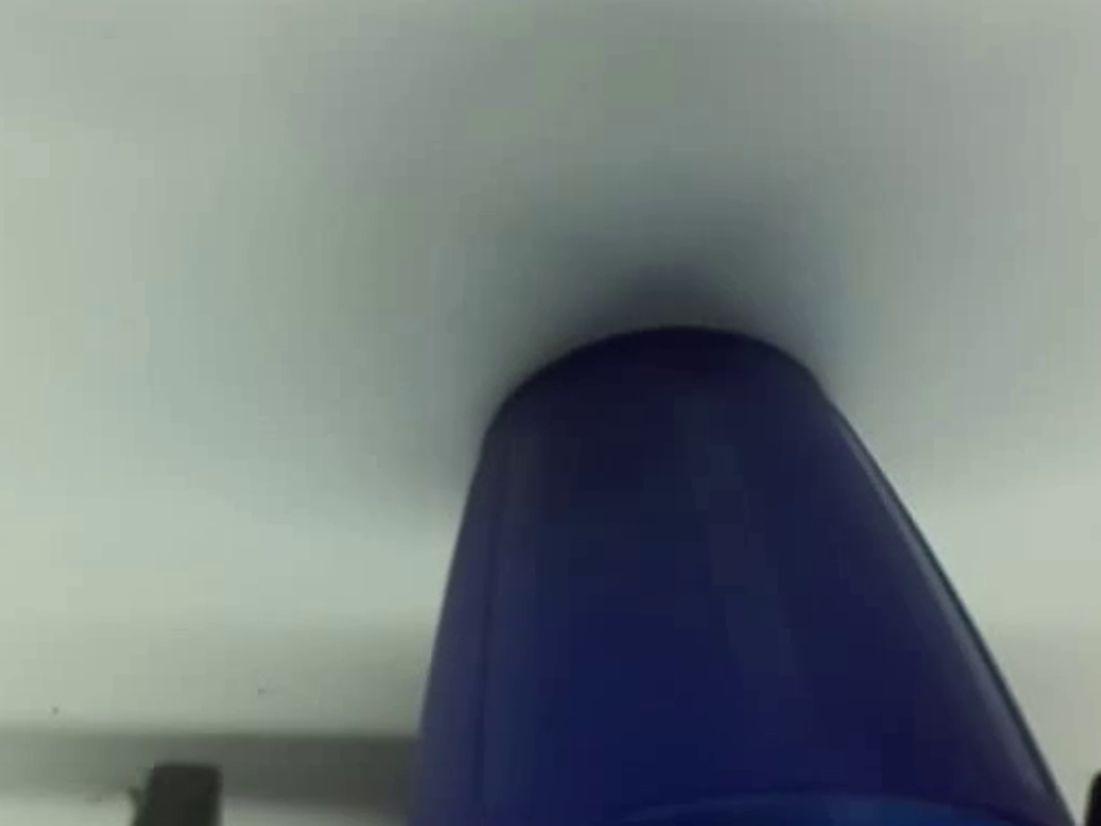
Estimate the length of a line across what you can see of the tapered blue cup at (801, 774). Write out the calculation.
Actual size ≈ 6.9 cm
Opposite edges: (422, 707), (1073, 823)
Size in the image = √((1073 − 422)² + (823 − 707)²) = 661 px
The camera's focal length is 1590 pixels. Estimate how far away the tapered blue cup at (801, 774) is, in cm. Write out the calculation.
Depth = focal length × actual size ÷ size in the image = 1590 × 6.9 ÷ 661 = 16.6 cm
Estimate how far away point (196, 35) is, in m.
0.18
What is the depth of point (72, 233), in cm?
19.9
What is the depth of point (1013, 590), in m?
0.25
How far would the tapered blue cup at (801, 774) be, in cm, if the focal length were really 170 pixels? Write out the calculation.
Depth = focal length × actual size ÷ size in the image = 170 × 6.9 ÷ 661 = 1.8 cm
